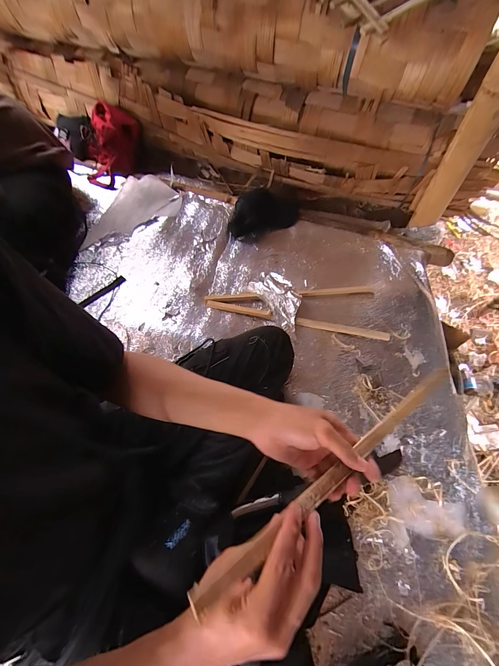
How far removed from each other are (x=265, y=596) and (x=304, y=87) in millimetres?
1344

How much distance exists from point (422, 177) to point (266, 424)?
104.4 cm

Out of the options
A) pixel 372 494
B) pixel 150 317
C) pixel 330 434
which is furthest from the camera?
pixel 150 317

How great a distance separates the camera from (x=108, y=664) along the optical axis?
263 mm

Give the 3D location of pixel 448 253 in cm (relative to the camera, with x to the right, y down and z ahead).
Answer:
(70.3, -28.2, 98.9)

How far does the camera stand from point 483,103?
2.411ft

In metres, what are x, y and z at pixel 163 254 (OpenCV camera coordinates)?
(-0.291, -0.265, 0.944)

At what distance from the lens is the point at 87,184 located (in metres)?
1.156

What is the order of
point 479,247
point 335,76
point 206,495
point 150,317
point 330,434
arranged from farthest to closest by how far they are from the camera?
point 479,247, point 335,76, point 150,317, point 206,495, point 330,434

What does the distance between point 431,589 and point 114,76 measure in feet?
5.770

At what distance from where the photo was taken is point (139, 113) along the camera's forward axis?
43.39 inches

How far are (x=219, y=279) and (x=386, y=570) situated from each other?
800 millimetres

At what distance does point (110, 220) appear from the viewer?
101.2 centimetres

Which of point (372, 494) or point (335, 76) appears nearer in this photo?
point (372, 494)

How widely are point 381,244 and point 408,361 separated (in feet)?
1.542

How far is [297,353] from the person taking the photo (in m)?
0.740

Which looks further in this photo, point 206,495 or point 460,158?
point 460,158

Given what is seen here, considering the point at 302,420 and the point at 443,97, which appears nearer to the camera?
the point at 302,420

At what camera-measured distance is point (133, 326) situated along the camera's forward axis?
2.601ft

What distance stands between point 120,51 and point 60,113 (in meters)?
0.448

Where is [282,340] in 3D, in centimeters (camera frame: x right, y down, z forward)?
(7.3, 1.7, 62.5)

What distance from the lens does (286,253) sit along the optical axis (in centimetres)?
96.3

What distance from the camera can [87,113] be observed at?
1190 millimetres
